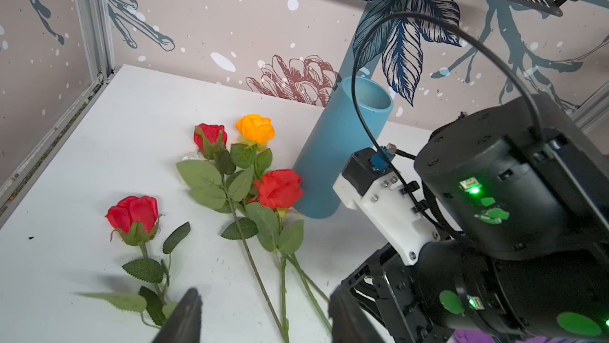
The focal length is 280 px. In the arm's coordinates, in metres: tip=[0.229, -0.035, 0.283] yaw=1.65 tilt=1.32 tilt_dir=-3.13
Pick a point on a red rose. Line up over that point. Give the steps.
Red rose: pixel (278, 184)
Going straight down, the gripper lands: below the image
Offset right in the image ≈ 0.073 m
Offset up in the image ≈ 0.223 m
Image right, in the arm's axes = (cos(yaw), sin(yaw)) = (cos(1.65), sin(1.65)) = (-0.079, 0.997)
Image up, in the arm's axes = (-sin(yaw), cos(yaw)) = (-0.997, -0.079)
Move = offset right * image right + offset up * image up = 0.073 * (-0.079, 0.997) + 0.223 * (-0.997, -0.079) = (-0.228, 0.055) m
New position = tip + move = (0.229, -0.035) + (-0.228, 0.055) = (0.001, 0.020) m
Length of the move = sqrt((-0.228)^2 + 0.055^2) = 0.235 m
Lined up already (within 0.02 m)? 0.235 >= 0.02, so no
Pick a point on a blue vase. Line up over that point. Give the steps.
Blue vase: pixel (338, 136)
Going straight down, the gripper lands: below the image
Offset right in the image ≈ 0.129 m
Offset up in the image ≈ 0.236 m
Image right, in the arm's axes = (cos(yaw), sin(yaw)) = (cos(1.65), sin(1.65)) = (-0.079, 0.997)
Image up, in the arm's axes = (-sin(yaw), cos(yaw)) = (-0.997, -0.079)
Move = offset right * image right + offset up * image up = 0.129 * (-0.079, 0.997) + 0.236 * (-0.997, -0.079) = (-0.245, 0.110) m
New position = tip + move = (0.229, -0.035) + (-0.245, 0.110) = (-0.016, 0.075) m
Length of the move = sqrt((-0.245)^2 + 0.110^2) = 0.269 m
Lined up already (within 0.02 m)? 0.269 >= 0.02, so no
